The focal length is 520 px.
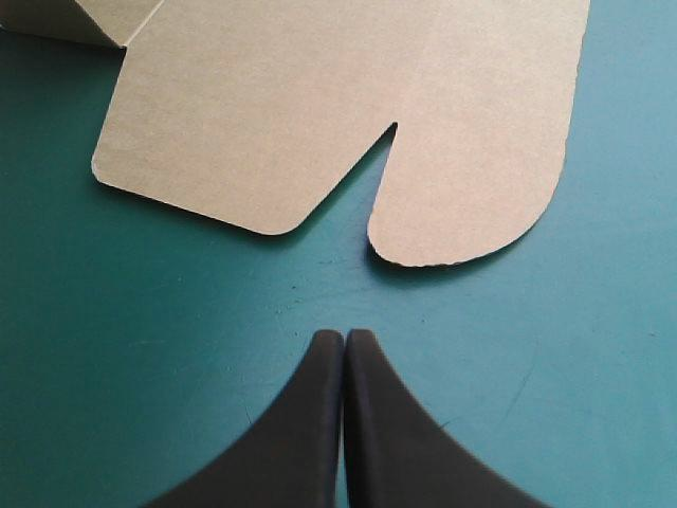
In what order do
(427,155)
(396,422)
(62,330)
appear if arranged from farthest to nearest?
(427,155)
(62,330)
(396,422)

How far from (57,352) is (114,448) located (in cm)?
5.3

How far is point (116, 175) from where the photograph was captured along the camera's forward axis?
0.956 ft

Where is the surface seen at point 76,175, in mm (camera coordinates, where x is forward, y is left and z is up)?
(290, 143, 30)

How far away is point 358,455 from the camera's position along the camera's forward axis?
0.263 feet

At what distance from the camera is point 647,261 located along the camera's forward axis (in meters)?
0.278

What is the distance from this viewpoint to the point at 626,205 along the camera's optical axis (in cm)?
29.5

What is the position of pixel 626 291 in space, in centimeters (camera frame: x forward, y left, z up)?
(26.9, -14.8, -3.2)

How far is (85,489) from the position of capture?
0.708 ft

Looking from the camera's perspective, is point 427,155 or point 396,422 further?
point 427,155

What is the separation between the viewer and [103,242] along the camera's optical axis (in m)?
0.270

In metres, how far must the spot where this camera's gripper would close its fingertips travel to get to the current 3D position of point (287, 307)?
0.138

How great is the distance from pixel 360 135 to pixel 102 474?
0.214 meters

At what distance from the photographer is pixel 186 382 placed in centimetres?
23.8

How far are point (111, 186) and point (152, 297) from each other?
72 millimetres

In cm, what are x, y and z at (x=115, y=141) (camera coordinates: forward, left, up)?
(30.3, 12.7, 5.1)

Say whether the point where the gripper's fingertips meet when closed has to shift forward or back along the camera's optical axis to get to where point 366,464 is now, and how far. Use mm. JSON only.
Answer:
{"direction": "back", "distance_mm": 52}

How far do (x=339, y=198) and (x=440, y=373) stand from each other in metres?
0.107

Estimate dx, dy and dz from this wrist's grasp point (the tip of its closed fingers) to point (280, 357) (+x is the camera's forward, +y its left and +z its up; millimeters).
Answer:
(123, 28, -28)

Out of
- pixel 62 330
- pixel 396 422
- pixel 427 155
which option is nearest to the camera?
pixel 396 422

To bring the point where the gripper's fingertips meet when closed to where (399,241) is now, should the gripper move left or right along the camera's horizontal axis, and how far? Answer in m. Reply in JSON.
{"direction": "right", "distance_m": 0.032}

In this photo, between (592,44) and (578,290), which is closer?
(578,290)

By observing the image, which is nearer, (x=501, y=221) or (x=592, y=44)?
(x=501, y=221)

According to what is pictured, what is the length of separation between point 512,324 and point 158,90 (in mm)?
245

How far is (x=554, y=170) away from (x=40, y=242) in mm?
283

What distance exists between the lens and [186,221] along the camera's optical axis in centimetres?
27.9

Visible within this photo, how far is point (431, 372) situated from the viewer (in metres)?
0.245
